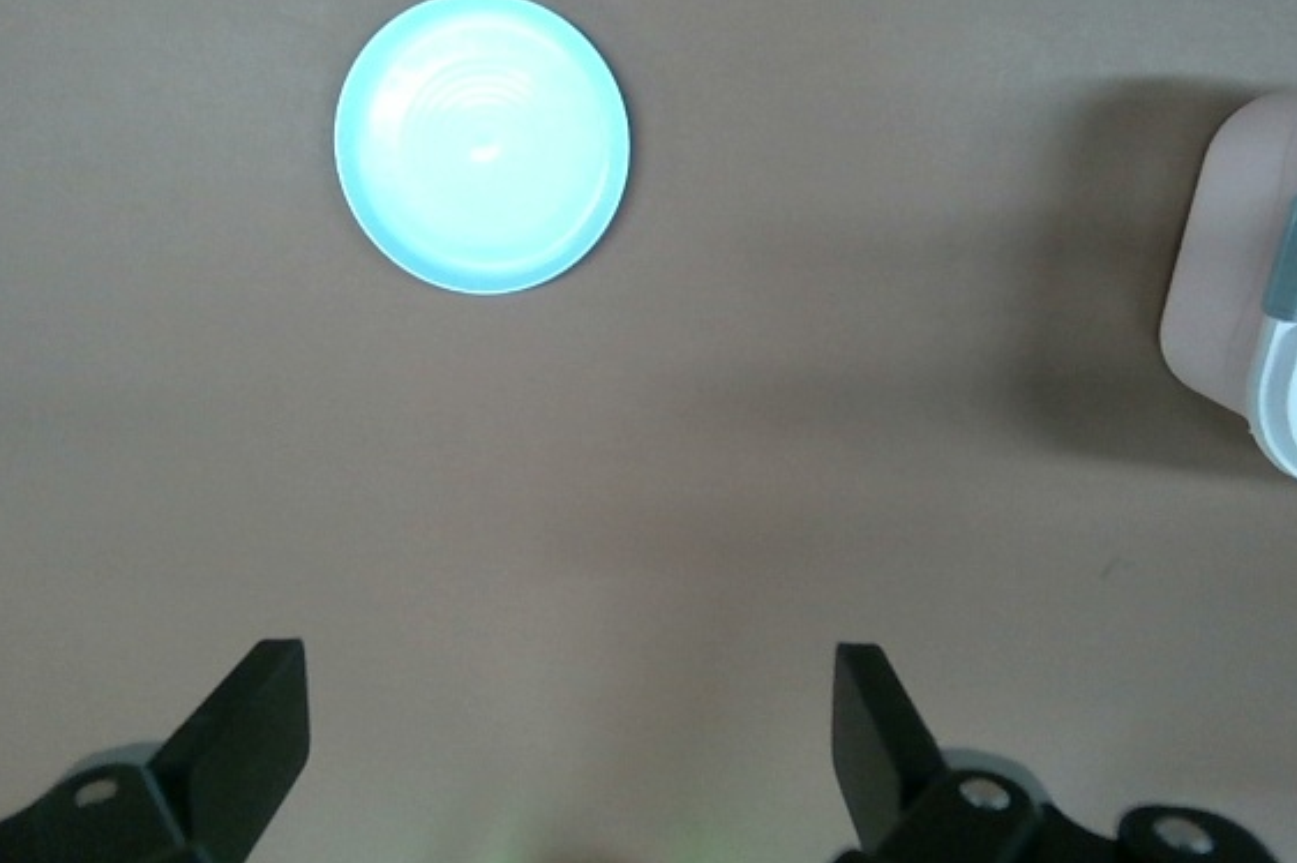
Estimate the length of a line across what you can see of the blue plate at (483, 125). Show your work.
Real size ≈ 18.8 cm
Opposite edges: (335, 143), (628, 143)
Apparent size = 628 − 335 = 293 px
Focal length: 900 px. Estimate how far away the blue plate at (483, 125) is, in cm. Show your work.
Depth = focal length × real size / apparent size = 900 × 18.8 / 293 = 57.7 cm
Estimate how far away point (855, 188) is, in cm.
58.5
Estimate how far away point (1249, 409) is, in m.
0.47
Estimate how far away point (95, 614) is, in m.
0.66
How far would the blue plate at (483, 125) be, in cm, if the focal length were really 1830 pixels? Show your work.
Depth = focal length × real size / apparent size = 1830 × 18.8 / 293 = 117.4 cm
